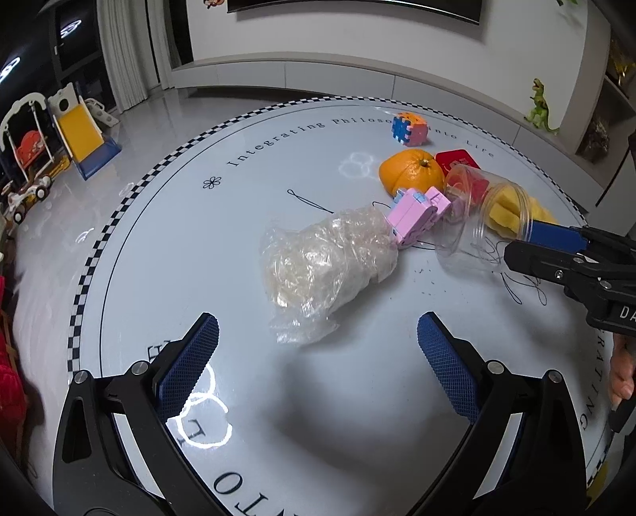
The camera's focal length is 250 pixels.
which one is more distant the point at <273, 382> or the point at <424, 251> The point at <424, 251>.
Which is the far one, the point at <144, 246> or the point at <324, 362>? The point at <144, 246>.
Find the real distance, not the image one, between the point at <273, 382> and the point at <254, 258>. 9.8 centimetres.
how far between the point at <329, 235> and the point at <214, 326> 8.7 centimetres.
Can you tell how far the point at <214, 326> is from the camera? 10.3 centimetres.
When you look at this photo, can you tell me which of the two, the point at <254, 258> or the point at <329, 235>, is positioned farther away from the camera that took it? The point at <254, 258>.
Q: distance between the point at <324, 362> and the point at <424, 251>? 12.6 centimetres.
